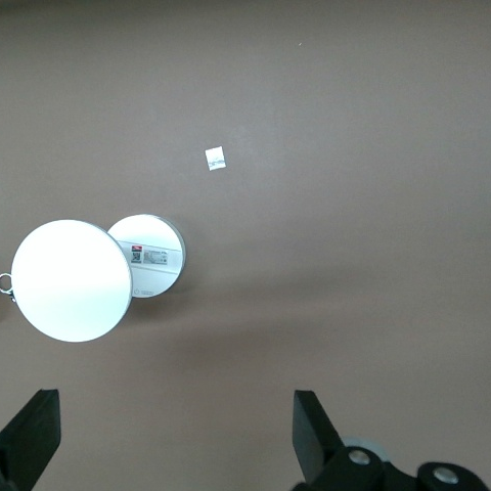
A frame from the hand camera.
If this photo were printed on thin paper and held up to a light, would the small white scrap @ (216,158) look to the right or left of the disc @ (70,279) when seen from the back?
Left
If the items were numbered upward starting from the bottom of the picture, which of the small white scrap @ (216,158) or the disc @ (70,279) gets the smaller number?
The disc
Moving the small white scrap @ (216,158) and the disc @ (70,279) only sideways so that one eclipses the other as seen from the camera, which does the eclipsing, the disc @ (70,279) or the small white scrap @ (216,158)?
The disc
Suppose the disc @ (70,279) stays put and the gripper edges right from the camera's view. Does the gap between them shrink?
No
